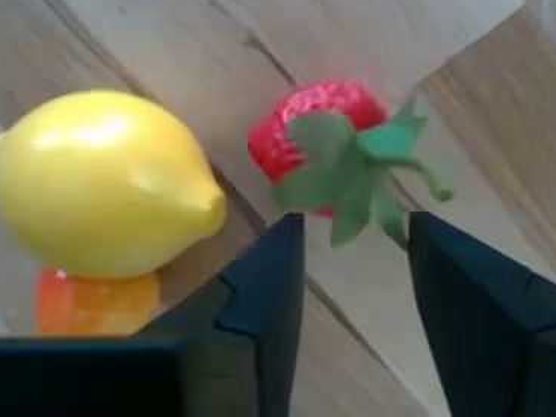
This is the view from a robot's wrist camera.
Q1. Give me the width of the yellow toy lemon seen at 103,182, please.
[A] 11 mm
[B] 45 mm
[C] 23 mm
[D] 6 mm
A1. [B]

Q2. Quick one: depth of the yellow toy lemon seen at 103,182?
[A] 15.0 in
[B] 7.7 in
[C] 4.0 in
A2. [C]

